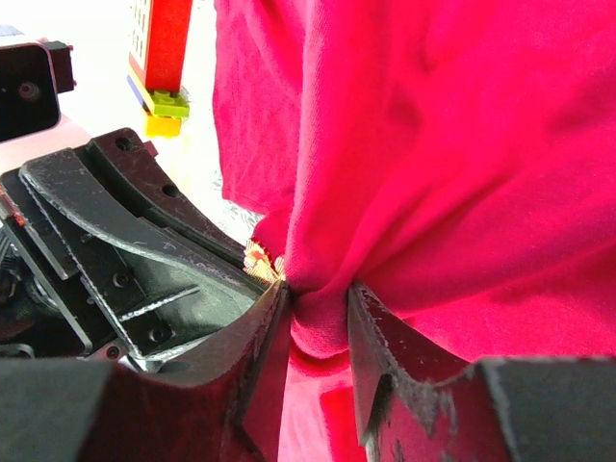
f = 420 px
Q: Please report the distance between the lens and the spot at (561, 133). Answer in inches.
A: 4.6 inches
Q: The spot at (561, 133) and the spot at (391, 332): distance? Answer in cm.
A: 7.8 centimeters
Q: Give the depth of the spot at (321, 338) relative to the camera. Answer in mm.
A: 140 millimeters
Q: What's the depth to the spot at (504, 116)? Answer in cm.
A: 12.8 centimeters
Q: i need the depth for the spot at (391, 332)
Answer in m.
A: 0.092 meters
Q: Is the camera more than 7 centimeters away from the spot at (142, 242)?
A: yes
